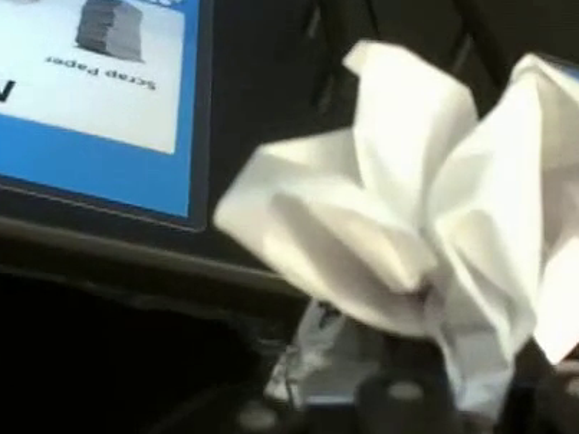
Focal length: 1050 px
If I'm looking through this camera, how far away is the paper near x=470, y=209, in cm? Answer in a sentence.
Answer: From where the picture was taken, the paper near x=470, y=209 is about 13.8 cm away.
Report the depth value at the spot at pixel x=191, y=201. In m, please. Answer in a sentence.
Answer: The camera is separated from the spot at pixel x=191, y=201 by 0.374 m.
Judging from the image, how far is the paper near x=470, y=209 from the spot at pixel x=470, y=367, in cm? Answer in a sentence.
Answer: The segment joining the paper near x=470, y=209 and the spot at pixel x=470, y=367 has a length of 2.1 cm.
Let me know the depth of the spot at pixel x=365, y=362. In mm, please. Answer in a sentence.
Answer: The range from the camera to the spot at pixel x=365, y=362 is 149 mm.
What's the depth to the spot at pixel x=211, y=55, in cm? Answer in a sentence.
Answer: The camera sees the spot at pixel x=211, y=55 at a depth of 47.2 cm.
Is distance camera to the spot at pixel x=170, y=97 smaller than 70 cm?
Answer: Yes
